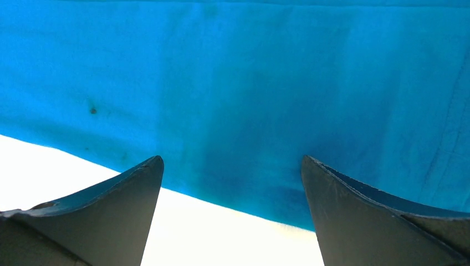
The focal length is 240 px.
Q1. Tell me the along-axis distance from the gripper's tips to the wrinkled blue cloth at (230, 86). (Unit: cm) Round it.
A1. 4 cm.

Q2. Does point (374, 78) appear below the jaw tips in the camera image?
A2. No.

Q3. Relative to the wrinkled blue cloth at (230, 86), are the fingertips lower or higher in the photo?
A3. Lower.

